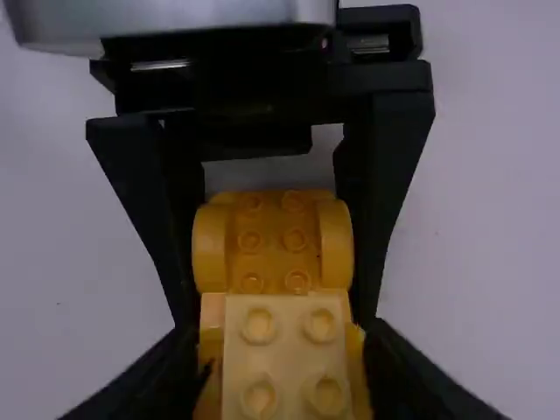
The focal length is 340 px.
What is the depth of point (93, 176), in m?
0.17
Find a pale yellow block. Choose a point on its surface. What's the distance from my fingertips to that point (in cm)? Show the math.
Where the fingertips would meet: at (283, 339), depth: about 9.5 cm
Pale yellow block: at (292, 353), depth: about 8.7 cm
Ahead = object depth - fingertip depth = 8.7 - 9.5 = -0.8 cm
Right of the fingertips: about 0.2 cm
Down from the fingertips: about 0.1 cm
Straight-line distance = sqrt(ahead^2 + right^2 + down^2) = sqrt((-0.8)^2 + 0.2^2 + 0.1^2) = 0.8 cm
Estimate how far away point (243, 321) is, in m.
0.09
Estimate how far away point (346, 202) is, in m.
0.12
